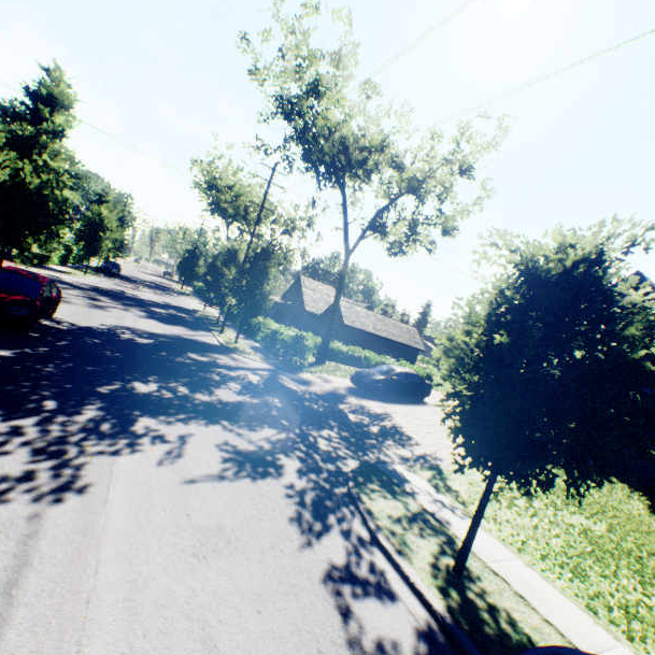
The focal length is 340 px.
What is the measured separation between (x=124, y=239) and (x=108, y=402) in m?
34.8

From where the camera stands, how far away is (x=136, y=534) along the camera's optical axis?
4.54m

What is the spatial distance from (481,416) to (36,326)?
562 inches

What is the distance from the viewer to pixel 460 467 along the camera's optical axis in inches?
241

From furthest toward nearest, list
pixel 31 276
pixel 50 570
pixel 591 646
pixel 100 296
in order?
pixel 100 296
pixel 31 276
pixel 591 646
pixel 50 570

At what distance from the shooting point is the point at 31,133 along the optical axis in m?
13.4

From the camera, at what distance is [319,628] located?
4116mm

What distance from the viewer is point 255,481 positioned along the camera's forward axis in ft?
22.3

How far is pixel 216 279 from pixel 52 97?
17354 mm

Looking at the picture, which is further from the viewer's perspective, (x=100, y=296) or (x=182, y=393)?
(x=100, y=296)

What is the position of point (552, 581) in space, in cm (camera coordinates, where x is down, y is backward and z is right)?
(511, -694, 452)

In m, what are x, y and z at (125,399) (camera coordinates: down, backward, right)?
(1.81, -8.50, -5.06)

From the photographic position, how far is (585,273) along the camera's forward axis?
529 cm

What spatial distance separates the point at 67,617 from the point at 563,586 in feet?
27.6

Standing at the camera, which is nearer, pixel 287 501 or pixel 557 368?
pixel 557 368

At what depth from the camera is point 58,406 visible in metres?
7.12

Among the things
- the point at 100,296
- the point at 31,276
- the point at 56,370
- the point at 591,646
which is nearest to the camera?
the point at 591,646

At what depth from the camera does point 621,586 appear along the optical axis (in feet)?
24.8

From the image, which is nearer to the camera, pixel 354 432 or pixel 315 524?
pixel 315 524

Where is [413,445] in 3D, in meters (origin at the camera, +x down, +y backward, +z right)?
(4.31, -12.52, 3.12)

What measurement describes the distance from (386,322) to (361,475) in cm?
3113

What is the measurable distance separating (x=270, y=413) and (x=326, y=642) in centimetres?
739

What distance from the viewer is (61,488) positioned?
4882 mm
